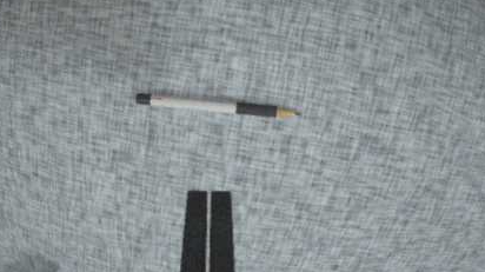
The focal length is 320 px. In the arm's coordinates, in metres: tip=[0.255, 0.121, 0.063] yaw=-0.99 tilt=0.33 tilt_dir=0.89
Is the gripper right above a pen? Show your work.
Pen: pixel (213, 105)
Going straight down, the gripper lands at: (222, 139)
Error right in the picture ≈ -0.006 m
Error up in the picture ≈ 0.024 m
Picture right, in the arm's axes = (cos(yaw), sin(yaw)) = (cos(-0.99), sin(-0.99)) = (0.549, -0.836)
Picture up, in the arm's axes = (-sin(yaw), cos(yaw)) = (0.836, 0.549)
Move = error right × picture right + error up × picture up = -0.006 × (0.549, -0.836) + 0.024 × (0.836, 0.549) = (0.017, 0.018) m
Target = tip + move = (0.255, 0.121) + (0.017, 0.018) = (0.272, 0.139) m
Length of the move = √(0.017² + 0.018²) = 0.025 m
Lined up (within 0.02 m)? 0.025 ≥ 0.02, so no
